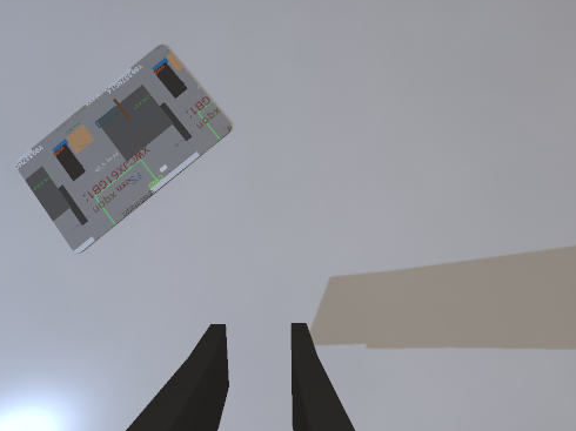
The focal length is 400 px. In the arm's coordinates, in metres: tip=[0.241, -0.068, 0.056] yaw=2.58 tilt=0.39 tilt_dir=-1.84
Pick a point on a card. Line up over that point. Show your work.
Card: pixel (121, 147)
Spot straight below the gripper: (273, 346)
Offset right in the picture ≈ -0.066 m
Offset up in the picture ≈ 0.084 m
Picture right, in the arm's axes = (cos(yaw), sin(yaw)) = (cos(2.58), sin(2.58)) = (-0.846, 0.533)
Picture up, in the arm's axes = (-sin(yaw), cos(yaw)) = (-0.533, -0.846)
Move = offset right · picture right + offset up · picture up = -0.066 · (-0.846, 0.533) + 0.084 · (-0.533, -0.846) = (0.011, -0.106) m
New position = tip + move = (0.241, -0.068) + (0.011, -0.106) = (0.252, -0.174) m
Distance to move = √(0.011² + (-0.106)²) = 0.107 m
Lined up to begin with (within 0.02 m)? 0.107 ≥ 0.02, so no
